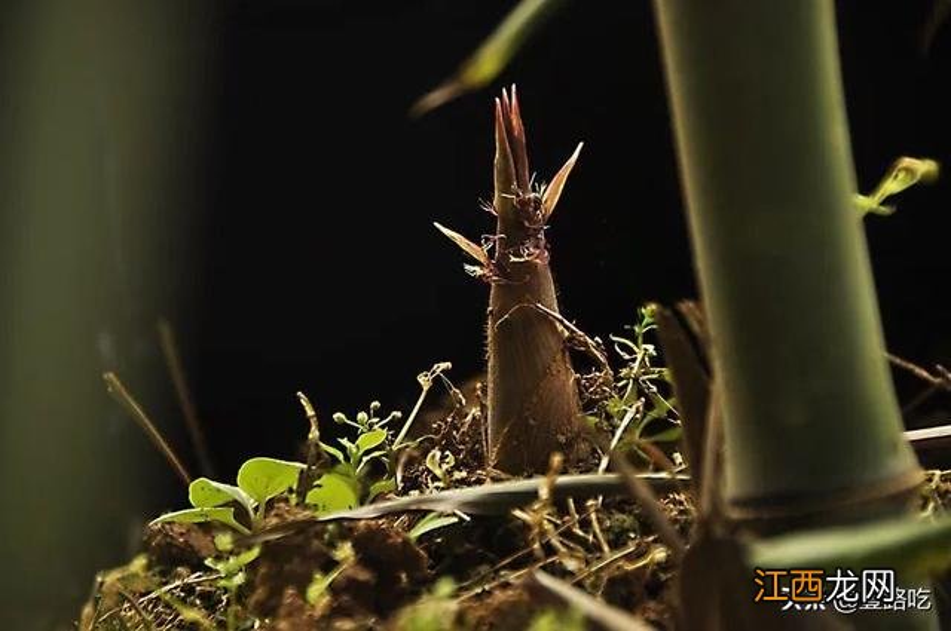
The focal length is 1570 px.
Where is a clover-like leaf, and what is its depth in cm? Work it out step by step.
Location: (204, 517)
Edge pixels: (152, 520), (250, 530)
Size in the image = sqrt((250 - 152)^2 + (530 - 520)^2) = 99 px
Real size: about 3.7 cm
Depth = focal length * real size / size in the image = 1570 * 3.7 / 99 = 58.7 cm
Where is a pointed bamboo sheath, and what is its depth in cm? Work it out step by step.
Location: (519, 318)
Edge pixels: (513, 86), (537, 472)
Size in the image = sqrt((537 - 513)^2 + (472 - 86)^2) = 387 px
Real size: about 14.6 cm
Depth = focal length * real size / size in the image = 1570 * 14.6 / 387 = 59.2 cm
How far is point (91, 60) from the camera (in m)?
0.768
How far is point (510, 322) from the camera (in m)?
0.592
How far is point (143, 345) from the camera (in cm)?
78.2
